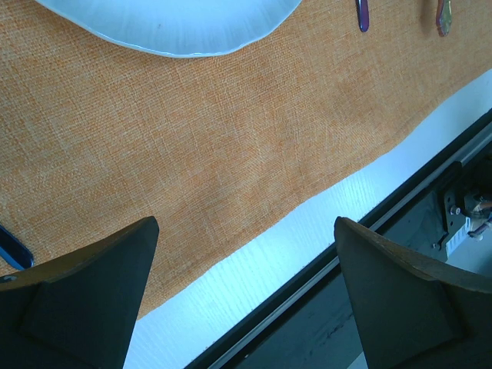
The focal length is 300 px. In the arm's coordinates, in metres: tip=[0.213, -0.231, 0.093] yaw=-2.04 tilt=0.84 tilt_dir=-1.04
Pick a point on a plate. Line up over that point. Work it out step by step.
Plate: at (174, 28)
Going straight down, the gripper lands at: (190, 194)
Gap right in the picture ≈ -0.018 m
Gap up in the picture ≈ 0.097 m
Picture right, in the arm's axes = (cos(yaw), sin(yaw)) = (cos(-2.04), sin(-2.04)) = (-0.452, -0.892)
Picture up, in the arm's axes = (-sin(yaw), cos(yaw)) = (0.892, -0.452)
Move = gap right × picture right + gap up × picture up = -0.018 × (-0.452, -0.892) + 0.097 × (0.892, -0.452) = (0.095, -0.028) m
Goal = tip + move = (0.213, -0.231) + (0.095, -0.028) = (0.308, -0.259) m
Length of the move = √(0.095² + (-0.028)²) = 0.099 m
Lined up to begin with (within 0.02 m)? 0.099 ≥ 0.02, so no
